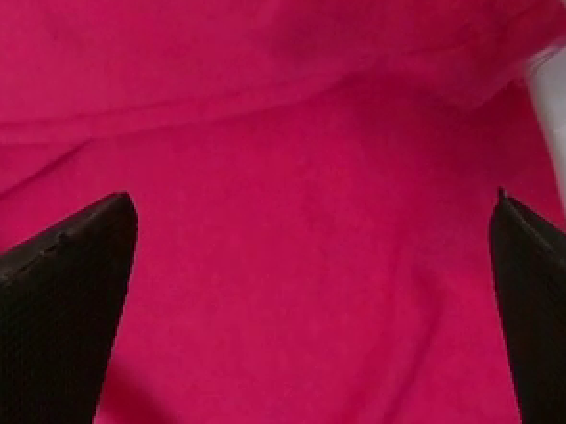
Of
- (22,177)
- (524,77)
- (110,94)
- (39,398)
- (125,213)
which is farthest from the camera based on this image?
(22,177)

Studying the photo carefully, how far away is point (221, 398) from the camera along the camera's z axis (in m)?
0.261

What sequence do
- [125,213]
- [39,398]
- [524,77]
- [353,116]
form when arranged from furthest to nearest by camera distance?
1. [353,116]
2. [524,77]
3. [125,213]
4. [39,398]

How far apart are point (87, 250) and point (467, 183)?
0.101 metres

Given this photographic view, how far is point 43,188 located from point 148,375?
0.074 metres

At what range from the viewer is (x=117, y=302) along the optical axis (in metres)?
0.147

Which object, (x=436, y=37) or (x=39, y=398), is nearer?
(x=39, y=398)

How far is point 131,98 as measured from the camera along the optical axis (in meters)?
0.223

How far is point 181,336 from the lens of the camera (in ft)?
0.852

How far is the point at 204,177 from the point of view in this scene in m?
0.230

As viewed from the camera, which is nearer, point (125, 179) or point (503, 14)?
point (503, 14)

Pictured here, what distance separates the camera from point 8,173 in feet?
0.870

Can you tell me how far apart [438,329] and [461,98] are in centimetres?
6.7

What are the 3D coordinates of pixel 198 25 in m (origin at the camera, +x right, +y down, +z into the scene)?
(-0.022, -0.050, 0.199)

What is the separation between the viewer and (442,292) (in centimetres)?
20.4

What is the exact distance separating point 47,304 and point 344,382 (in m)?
0.137

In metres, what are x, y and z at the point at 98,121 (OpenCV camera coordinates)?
(-0.056, -0.028, 0.234)

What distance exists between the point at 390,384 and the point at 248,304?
50mm

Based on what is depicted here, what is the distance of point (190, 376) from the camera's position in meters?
0.264

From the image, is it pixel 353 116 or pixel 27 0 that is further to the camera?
pixel 27 0

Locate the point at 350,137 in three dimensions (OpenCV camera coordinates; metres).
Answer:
(0.018, -0.020, 0.201)

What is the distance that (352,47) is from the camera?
0.177 metres
